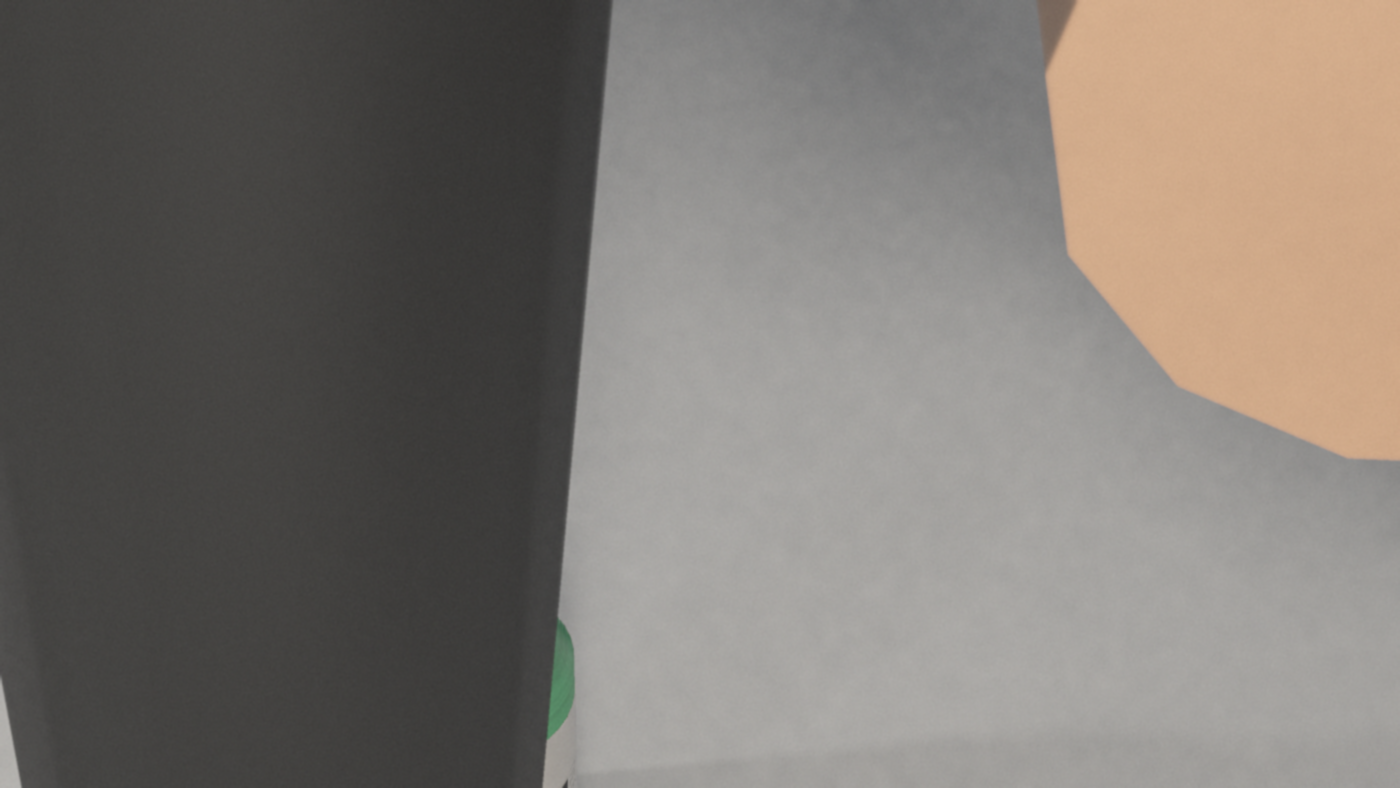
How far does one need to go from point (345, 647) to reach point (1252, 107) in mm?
130

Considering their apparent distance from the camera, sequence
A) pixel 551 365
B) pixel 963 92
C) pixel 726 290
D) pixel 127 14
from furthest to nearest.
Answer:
pixel 963 92 > pixel 726 290 > pixel 551 365 > pixel 127 14

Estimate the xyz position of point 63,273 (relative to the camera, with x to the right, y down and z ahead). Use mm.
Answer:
(-68, -13, 232)

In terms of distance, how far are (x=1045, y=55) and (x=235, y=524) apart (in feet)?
0.35

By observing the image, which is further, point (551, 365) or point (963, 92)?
point (963, 92)

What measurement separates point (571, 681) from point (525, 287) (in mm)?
351

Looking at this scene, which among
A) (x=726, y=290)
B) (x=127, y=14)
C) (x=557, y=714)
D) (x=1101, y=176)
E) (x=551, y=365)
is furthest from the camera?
(x=726, y=290)

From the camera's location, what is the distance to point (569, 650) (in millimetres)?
593

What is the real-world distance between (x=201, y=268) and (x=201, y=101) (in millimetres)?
22

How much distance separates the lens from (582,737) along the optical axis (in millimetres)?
688

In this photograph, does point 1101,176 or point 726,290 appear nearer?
point 1101,176

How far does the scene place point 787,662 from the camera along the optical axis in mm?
713

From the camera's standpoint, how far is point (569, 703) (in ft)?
1.95

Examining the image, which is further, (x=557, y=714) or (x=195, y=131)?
(x=557, y=714)

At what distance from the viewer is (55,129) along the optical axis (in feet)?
0.72

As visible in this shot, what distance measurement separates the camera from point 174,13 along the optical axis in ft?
0.68

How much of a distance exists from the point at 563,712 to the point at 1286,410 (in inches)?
14.48

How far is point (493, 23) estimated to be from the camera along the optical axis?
0.22 meters

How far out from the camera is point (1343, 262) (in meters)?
0.23

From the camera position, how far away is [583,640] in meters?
0.72

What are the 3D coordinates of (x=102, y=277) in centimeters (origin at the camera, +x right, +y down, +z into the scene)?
(-6.3, -1.2, 23.0)

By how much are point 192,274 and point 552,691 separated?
1.201 feet

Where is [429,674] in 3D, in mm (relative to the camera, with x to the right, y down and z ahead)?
(-36, 37, 286)
